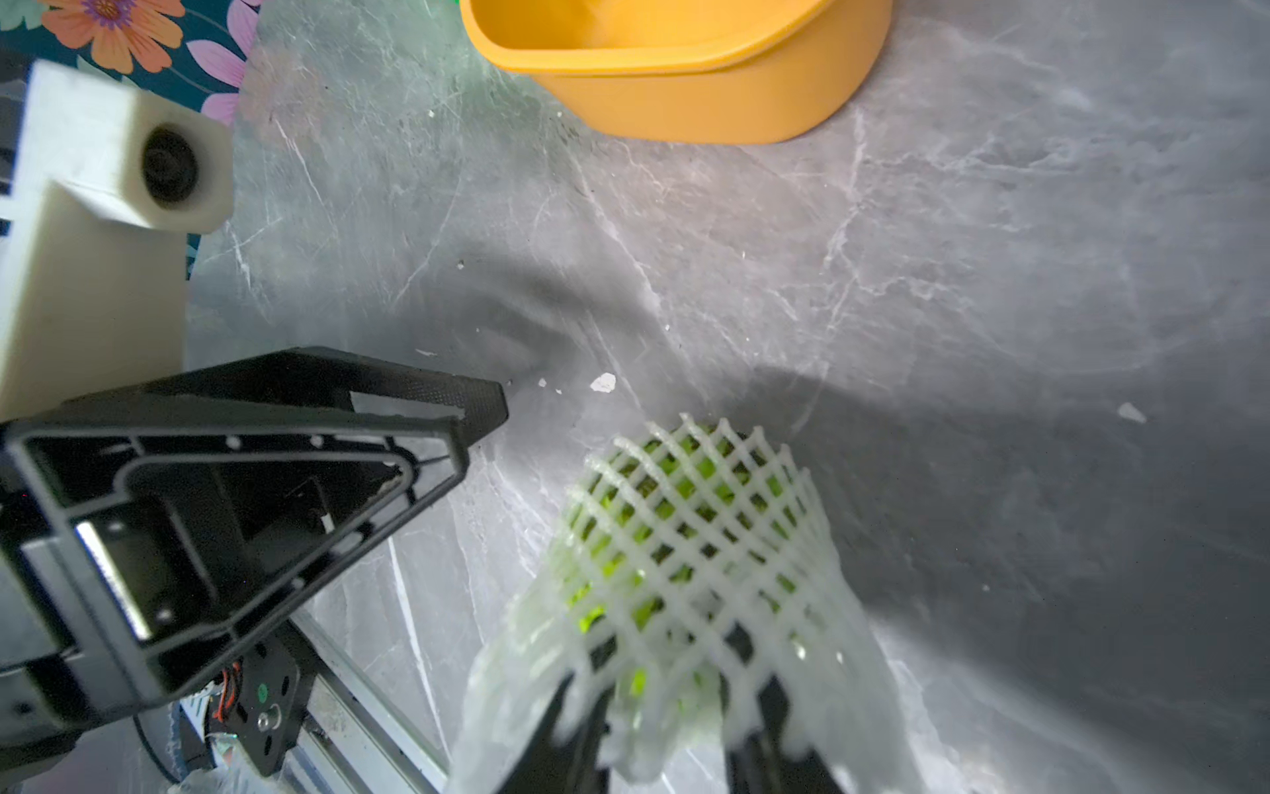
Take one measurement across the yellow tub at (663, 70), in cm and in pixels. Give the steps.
Actual span ≈ 12.5 cm
Edges: (510, 71), (868, 71)
Apparent span = 868 - 510 = 358 px
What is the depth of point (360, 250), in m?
0.302
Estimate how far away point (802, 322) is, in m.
0.167
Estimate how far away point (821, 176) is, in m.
0.170
